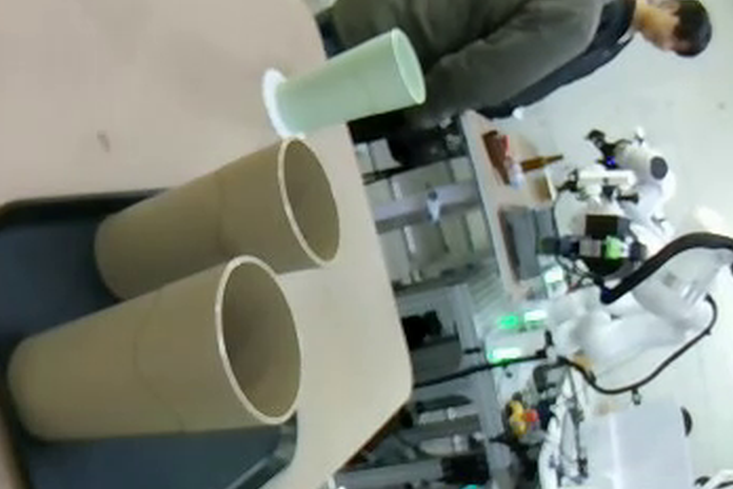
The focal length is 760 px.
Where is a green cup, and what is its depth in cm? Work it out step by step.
Pixel: (369, 81)
Edges: (334, 58), (354, 118)
Size in pixels = sqrt((354 - 334)^2 + (118 - 58)^2) = 63 px
Actual size: about 6.6 cm
Distance from the camera = focal length * actual size / size in pixels = 760 * 6.6 / 63 = 79.6 cm
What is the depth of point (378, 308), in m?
0.923
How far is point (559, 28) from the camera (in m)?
1.304
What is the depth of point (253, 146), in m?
0.743
